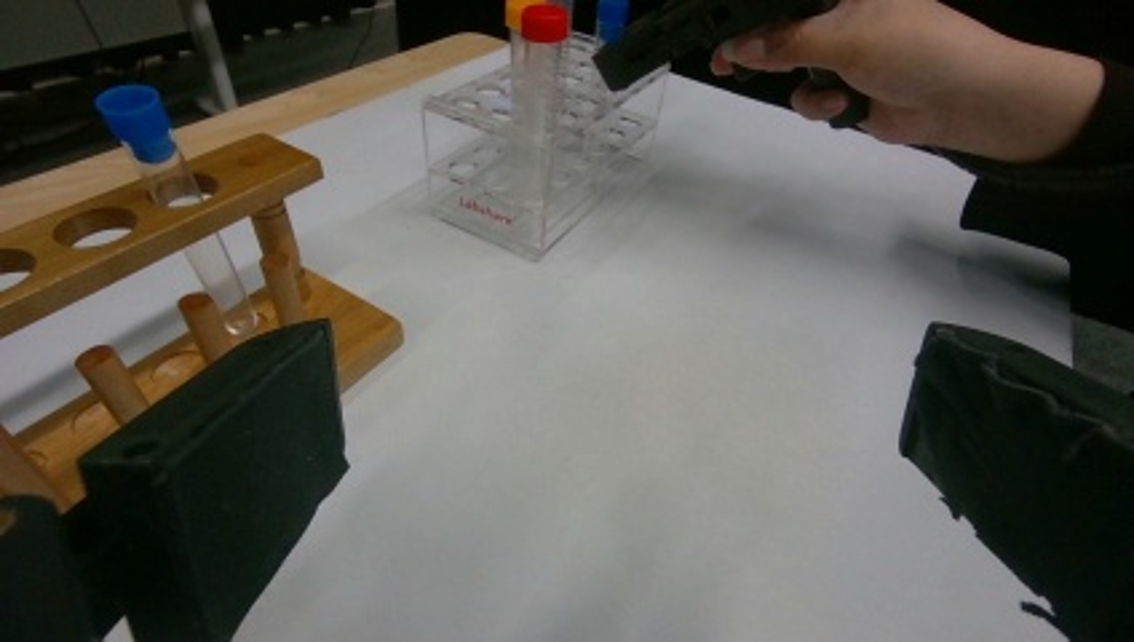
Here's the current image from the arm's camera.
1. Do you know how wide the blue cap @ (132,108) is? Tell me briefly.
The blue cap @ (132,108) is approximately 1.6 centimetres in width.
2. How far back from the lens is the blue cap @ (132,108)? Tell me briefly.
The blue cap @ (132,108) is at a depth of 17.9 centimetres.
